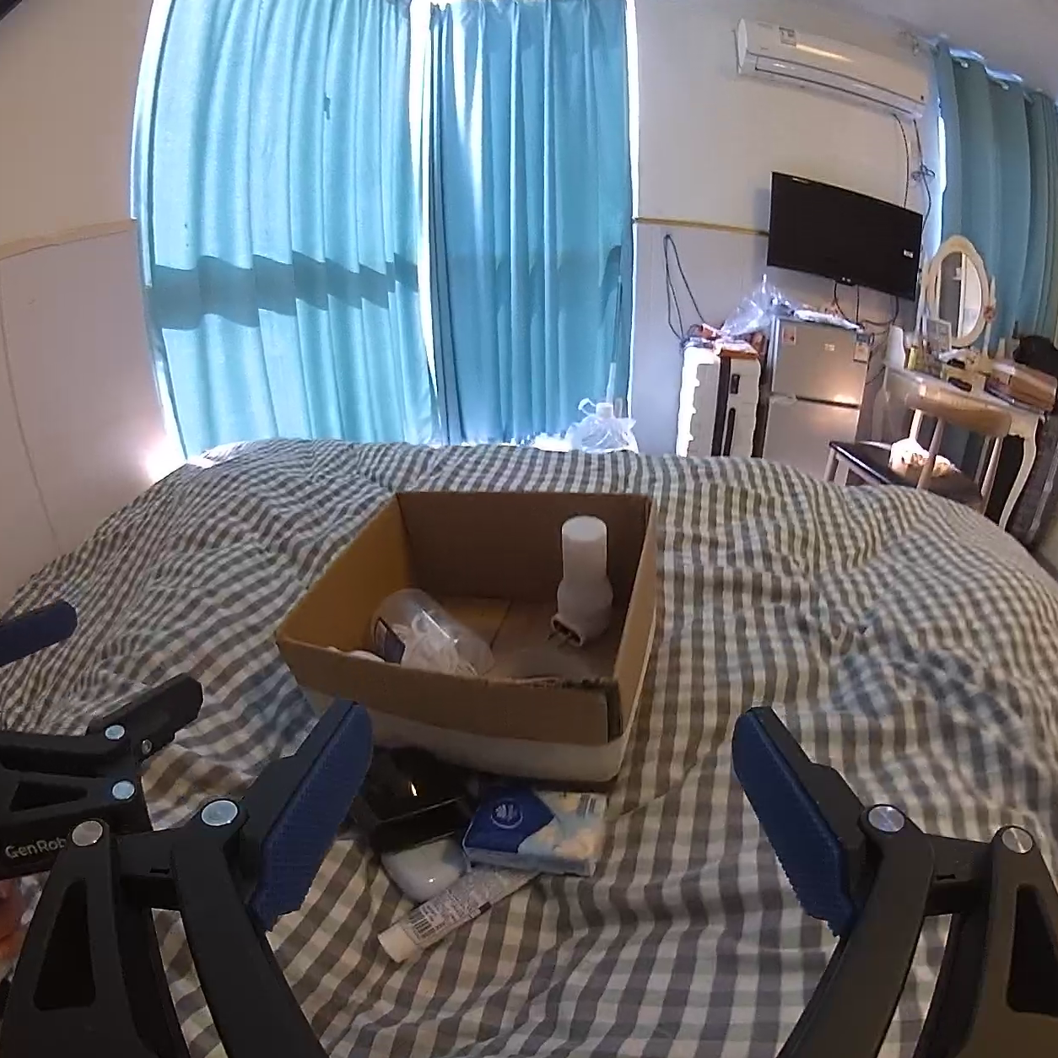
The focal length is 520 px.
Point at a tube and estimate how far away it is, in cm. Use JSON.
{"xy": [477, 888], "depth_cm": 24.9}
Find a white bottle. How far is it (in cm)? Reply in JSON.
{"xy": [585, 588], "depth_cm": 38.5}
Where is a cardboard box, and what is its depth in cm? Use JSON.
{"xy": [482, 550], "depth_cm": 44.3}
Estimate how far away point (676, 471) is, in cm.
63.7
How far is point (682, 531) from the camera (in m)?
0.54
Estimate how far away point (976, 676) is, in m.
0.28
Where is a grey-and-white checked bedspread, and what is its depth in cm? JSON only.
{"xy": [927, 664], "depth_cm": 32.3}
